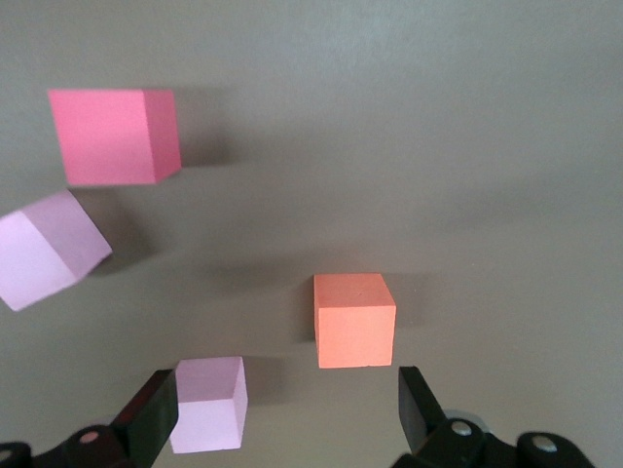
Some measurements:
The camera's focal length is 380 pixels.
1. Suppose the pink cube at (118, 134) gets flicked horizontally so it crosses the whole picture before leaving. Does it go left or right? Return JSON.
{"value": "right"}
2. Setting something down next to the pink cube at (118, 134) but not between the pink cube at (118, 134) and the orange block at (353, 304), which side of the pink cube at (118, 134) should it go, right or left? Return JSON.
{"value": "left"}
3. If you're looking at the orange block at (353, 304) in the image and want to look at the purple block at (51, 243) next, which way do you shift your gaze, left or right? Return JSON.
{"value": "left"}
